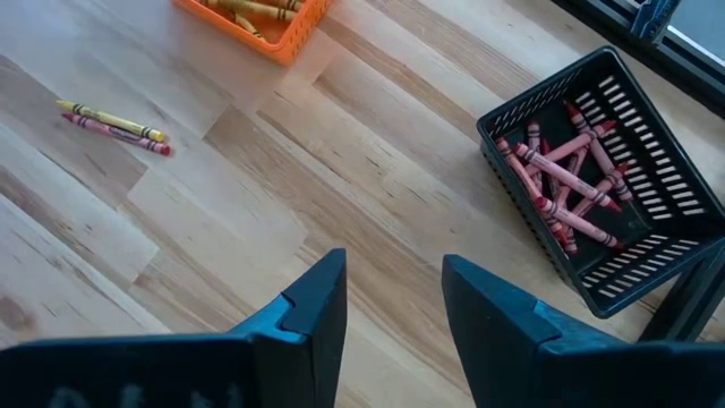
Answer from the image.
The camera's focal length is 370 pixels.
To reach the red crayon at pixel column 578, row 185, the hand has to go right.
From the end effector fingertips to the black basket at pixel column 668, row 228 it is 27.4 cm.
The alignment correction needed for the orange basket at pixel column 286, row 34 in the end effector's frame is 6.9 cm to the left and 7.7 cm up.
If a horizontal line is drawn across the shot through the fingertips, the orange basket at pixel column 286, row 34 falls above it.
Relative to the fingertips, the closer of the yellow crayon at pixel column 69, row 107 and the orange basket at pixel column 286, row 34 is the orange basket.
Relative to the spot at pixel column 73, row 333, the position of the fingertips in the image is higher.
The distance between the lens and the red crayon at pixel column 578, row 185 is 27.1 cm.
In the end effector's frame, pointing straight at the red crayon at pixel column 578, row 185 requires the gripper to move down.
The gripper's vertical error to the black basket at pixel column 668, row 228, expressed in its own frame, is 5.8 cm down.
